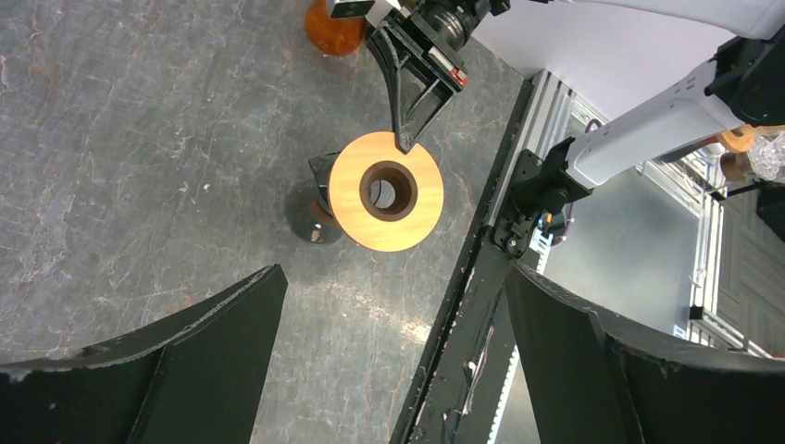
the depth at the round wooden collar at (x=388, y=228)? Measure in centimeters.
About 39.2 centimeters.
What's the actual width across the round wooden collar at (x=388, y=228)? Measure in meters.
Approximately 0.116 meters.
